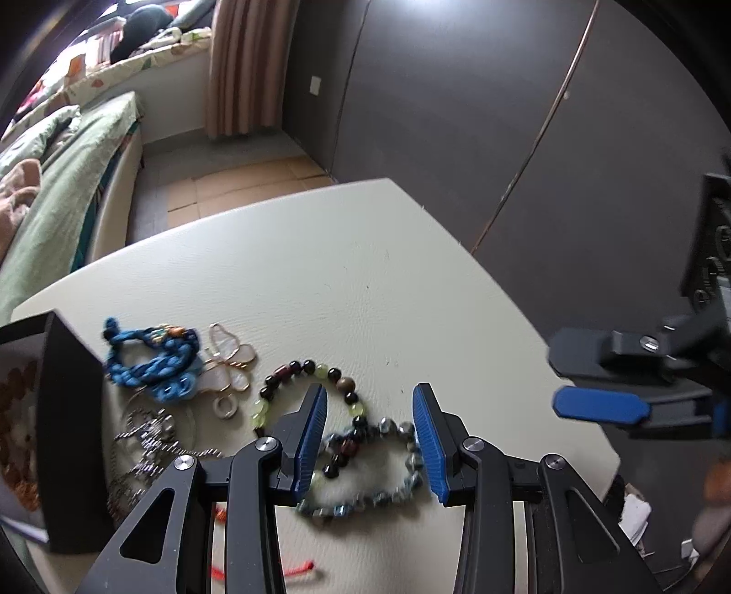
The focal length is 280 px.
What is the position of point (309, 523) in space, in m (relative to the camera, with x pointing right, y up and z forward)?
(-0.028, -0.097, 0.105)

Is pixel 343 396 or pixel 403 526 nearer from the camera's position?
pixel 403 526

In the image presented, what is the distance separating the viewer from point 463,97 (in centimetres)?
46.6

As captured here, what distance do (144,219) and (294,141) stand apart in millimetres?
890

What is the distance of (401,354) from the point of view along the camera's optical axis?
0.550 ft

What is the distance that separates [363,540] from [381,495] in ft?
0.09

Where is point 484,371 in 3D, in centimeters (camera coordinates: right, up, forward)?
(7.6, -3.5, 17.1)

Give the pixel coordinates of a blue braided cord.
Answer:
[151,361]

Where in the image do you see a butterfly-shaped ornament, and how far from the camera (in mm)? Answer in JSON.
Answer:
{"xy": [229, 361], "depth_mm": 140}

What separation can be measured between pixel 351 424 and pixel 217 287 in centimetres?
12.2

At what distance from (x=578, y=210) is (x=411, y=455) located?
51.1 centimetres

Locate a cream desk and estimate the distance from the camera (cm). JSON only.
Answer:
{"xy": [366, 274], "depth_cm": 19.8}

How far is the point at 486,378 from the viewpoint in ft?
0.55

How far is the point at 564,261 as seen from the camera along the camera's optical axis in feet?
1.45

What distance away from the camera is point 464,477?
0.218 feet

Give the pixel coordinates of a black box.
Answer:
[64, 434]

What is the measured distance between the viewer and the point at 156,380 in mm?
112

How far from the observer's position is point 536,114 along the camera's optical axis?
358 mm

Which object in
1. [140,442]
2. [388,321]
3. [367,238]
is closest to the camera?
[140,442]

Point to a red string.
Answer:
(302, 569)

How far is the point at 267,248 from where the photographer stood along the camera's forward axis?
19.4 centimetres

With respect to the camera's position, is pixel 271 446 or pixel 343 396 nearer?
pixel 271 446

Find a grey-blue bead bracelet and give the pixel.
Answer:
[402, 475]
